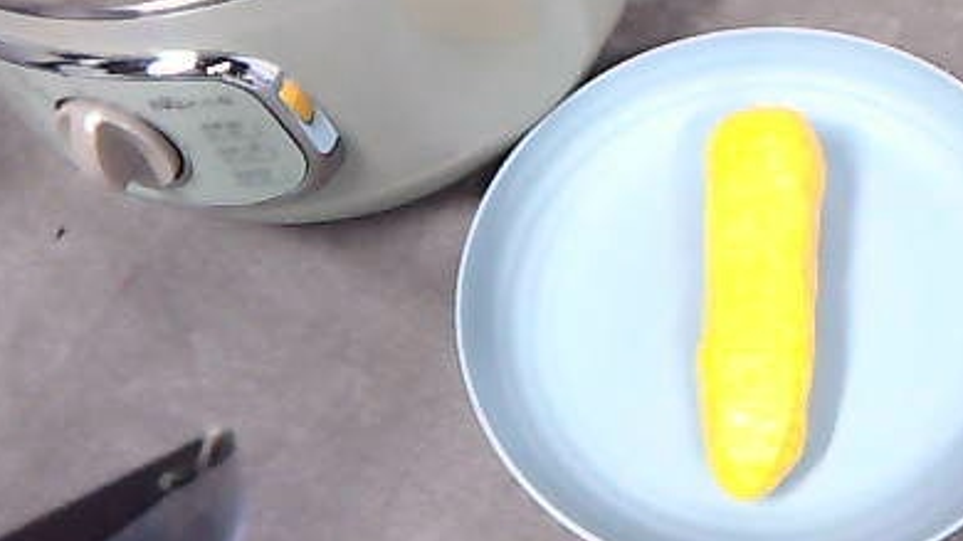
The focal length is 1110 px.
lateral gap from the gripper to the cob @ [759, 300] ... Right by 4 cm.
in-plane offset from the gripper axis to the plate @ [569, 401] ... Left by 2 cm, down by 11 cm.
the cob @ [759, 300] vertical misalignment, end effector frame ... Down by 7 cm.
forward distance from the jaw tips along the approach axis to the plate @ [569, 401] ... 21 cm.
